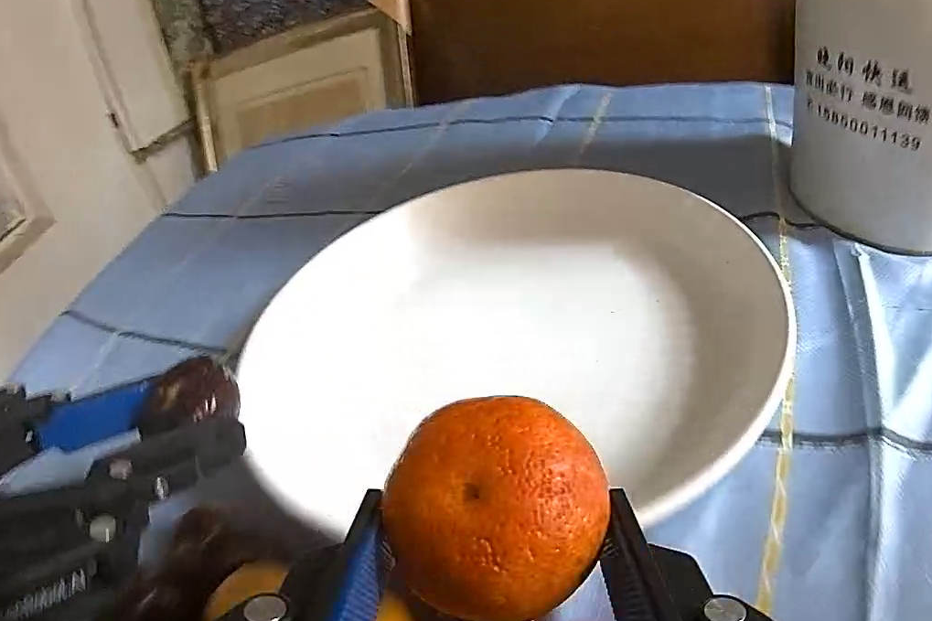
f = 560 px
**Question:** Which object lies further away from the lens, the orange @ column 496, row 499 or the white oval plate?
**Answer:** white oval plate

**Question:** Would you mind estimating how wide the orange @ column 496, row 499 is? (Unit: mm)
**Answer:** 40

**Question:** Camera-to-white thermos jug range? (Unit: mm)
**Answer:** 200

